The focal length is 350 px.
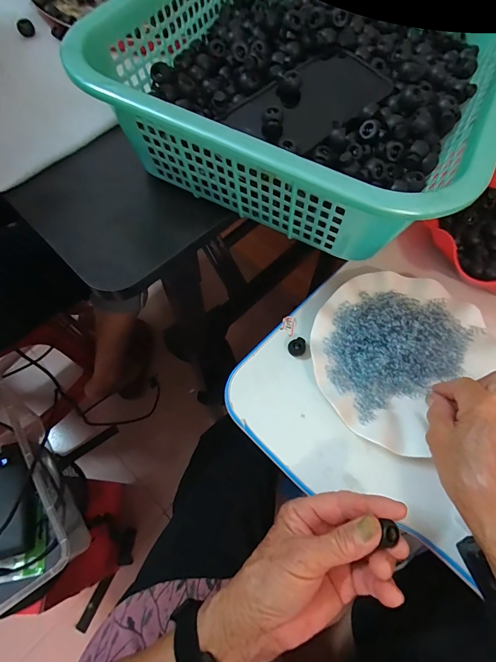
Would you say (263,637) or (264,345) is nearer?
(263,637)

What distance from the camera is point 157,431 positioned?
0.939 m

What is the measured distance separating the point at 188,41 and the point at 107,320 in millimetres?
562

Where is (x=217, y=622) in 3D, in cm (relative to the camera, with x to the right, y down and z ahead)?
(-2.2, 21.1, 25.7)

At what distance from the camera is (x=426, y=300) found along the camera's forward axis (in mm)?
376

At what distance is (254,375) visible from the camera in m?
0.358

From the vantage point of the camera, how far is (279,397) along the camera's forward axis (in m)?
0.351

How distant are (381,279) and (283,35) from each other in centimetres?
24.9

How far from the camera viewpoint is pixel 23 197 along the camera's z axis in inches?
12.34

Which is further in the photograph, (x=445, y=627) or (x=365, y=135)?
(x=445, y=627)

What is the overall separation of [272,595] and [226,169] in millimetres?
301

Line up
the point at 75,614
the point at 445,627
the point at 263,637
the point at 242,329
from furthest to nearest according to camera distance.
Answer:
the point at 75,614 > the point at 242,329 > the point at 445,627 > the point at 263,637

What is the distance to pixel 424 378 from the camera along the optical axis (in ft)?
1.147

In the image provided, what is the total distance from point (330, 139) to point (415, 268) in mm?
199

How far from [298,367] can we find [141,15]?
0.333m

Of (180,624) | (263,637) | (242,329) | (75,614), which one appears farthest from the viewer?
(75,614)

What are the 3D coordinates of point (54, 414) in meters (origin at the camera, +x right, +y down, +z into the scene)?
(-0.484, 0.209, 0.888)

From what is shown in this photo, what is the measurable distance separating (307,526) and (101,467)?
816 mm

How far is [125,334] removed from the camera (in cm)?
82.9

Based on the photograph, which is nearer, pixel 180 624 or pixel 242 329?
pixel 180 624

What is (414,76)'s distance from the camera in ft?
1.001

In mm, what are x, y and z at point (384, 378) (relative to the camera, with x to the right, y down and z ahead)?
(131, 46, 341)

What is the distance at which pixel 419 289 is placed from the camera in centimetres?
38.1
